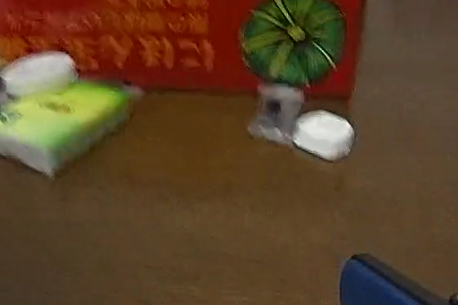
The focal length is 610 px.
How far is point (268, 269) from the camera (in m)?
0.228
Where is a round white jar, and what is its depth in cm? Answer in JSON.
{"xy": [42, 70], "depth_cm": 33.3}
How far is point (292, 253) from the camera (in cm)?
23.5
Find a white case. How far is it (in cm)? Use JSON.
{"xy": [325, 136], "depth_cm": 29.5}
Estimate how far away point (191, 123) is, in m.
0.331
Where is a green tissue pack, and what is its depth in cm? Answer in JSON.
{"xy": [59, 123], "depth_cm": 29.7}
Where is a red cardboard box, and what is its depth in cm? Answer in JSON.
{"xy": [112, 38], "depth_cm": 35.5}
